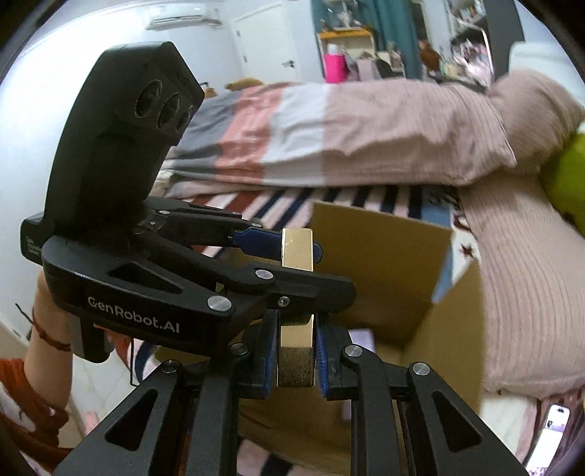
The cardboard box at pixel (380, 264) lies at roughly 191 millimeters from the camera.
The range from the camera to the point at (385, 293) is 203 millimeters.
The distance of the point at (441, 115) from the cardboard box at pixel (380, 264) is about 376 millimeters.
